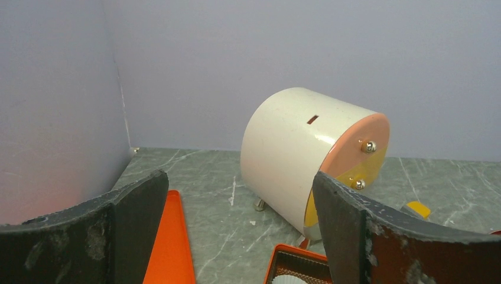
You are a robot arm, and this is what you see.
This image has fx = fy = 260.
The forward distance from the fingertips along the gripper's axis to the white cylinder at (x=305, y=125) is 18.9 cm.
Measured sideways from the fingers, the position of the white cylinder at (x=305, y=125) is 8.9 cm right.
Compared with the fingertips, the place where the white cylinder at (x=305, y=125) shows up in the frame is higher.
